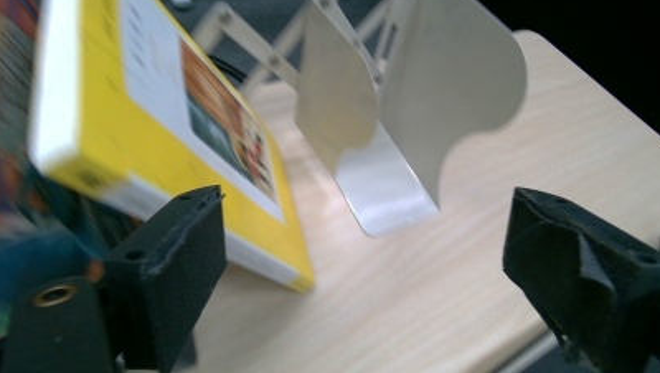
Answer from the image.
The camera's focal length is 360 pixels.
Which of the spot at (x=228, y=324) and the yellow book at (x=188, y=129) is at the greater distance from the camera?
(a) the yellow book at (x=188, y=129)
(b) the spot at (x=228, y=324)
(b) the spot at (x=228, y=324)
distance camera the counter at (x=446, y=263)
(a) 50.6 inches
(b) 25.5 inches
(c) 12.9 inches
(c) 12.9 inches
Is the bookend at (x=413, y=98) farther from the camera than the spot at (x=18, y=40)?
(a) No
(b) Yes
(b) Yes
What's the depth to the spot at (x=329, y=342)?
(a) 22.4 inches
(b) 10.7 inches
(b) 10.7 inches
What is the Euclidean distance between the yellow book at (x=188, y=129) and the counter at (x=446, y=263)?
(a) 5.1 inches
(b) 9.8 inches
(b) 9.8 inches
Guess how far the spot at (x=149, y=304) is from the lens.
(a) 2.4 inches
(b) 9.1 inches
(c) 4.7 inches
(a) 2.4 inches
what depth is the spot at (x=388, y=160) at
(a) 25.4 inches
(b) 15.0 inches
(b) 15.0 inches
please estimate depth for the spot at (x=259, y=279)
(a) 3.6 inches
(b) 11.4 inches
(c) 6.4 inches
(b) 11.4 inches
